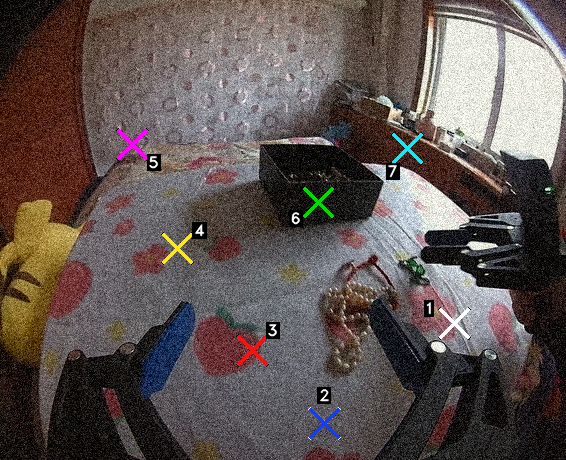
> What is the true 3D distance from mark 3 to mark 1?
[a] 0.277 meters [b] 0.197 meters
b
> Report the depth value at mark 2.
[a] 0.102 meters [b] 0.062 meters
a
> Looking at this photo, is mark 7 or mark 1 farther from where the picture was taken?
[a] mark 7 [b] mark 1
a
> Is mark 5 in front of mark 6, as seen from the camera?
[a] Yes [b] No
b
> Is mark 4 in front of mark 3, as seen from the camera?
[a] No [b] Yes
a
